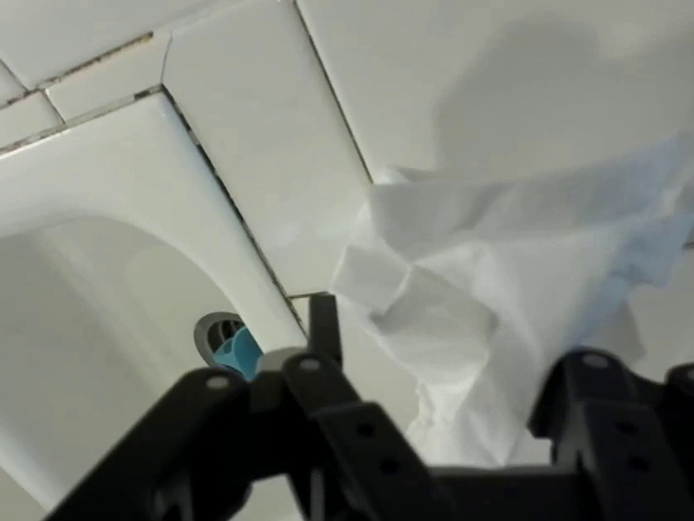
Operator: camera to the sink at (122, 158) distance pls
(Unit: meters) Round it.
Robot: About 0.23 m.
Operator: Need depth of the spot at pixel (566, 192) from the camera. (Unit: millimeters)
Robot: About 144 mm.
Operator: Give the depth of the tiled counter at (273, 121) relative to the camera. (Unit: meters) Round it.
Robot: About 0.20 m.
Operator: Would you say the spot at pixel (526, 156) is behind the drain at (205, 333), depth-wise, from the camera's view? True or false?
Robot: False.
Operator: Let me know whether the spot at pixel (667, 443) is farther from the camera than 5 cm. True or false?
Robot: True.
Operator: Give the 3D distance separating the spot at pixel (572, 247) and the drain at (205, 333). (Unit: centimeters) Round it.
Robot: About 55 cm.
